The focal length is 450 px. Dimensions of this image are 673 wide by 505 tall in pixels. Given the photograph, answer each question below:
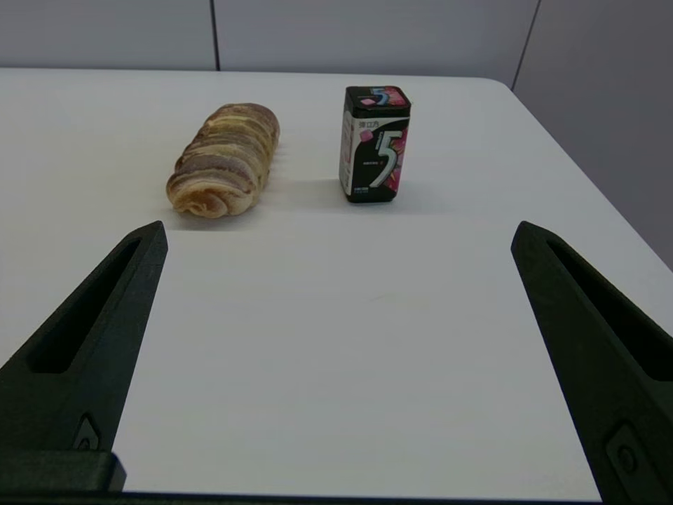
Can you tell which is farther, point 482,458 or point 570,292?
point 482,458

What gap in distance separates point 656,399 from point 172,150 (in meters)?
0.421

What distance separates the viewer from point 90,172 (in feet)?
1.252

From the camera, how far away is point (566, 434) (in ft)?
0.729

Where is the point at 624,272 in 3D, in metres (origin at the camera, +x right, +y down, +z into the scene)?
(0.194, 0.014, 0.324)

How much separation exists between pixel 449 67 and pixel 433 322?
476 millimetres

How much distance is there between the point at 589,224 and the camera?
1.216ft

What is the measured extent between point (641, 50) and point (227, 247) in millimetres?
656

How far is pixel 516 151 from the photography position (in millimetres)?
465

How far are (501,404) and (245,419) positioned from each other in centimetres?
12.7

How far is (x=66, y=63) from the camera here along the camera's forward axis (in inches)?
22.57

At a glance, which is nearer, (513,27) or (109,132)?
(109,132)

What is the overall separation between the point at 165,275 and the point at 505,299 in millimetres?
218

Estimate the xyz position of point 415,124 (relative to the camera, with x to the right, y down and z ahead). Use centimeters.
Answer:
(8.4, -13.8, 49.9)

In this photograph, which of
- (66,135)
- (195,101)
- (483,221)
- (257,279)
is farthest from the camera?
(195,101)

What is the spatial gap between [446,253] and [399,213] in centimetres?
5.6

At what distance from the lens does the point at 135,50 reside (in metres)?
0.570

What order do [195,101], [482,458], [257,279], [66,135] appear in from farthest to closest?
[195,101], [66,135], [257,279], [482,458]

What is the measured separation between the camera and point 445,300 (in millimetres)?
289

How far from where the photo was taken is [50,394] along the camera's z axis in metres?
0.069

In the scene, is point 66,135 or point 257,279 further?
point 66,135

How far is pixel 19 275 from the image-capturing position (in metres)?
0.276

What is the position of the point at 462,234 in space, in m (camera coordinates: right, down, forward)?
(0.093, -0.013, 0.347)
